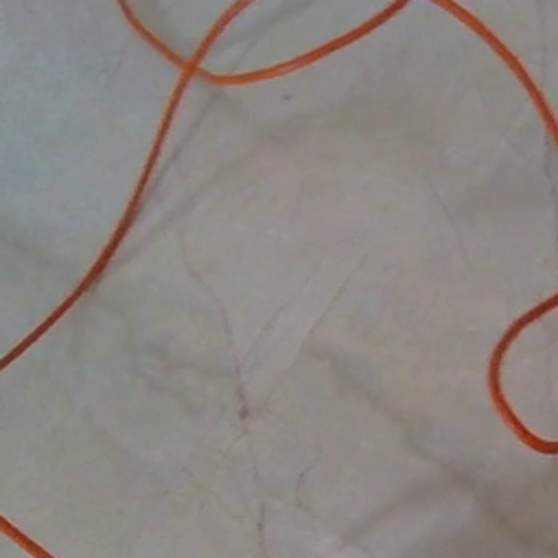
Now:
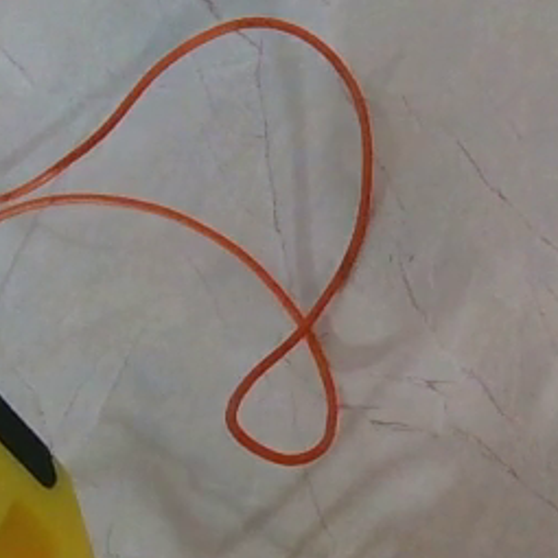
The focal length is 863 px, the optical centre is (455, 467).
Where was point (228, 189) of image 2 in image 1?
[490, 116]
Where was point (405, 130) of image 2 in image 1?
out of view
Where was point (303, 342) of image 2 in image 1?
out of view
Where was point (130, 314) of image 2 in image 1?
[352, 238]
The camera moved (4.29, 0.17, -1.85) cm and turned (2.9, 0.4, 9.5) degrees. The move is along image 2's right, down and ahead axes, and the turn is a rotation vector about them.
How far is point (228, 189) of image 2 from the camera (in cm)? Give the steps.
In image 1: (490, 116)
Lens distortion: small
Corrected for the turn = (490, 116) rotated by (-2.9, -0.4, -9.5) degrees = (430, 165)
Shift in x = 430 - 228 = 202 px
Pixels from centre = 430 - 455 = -25 px
Depth = (focal length * move right - pixels from centre * move ahead) / shift = (863 * 4.29 - (-25) * (-1.85)) / 202 = (3702.27 - 46.25) / 202 = 3656.02 / 202 = 18.1 cm
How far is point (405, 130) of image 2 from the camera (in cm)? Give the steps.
In image 1: out of view, so can't triangulate
Estimated depth: about 16.3 cm
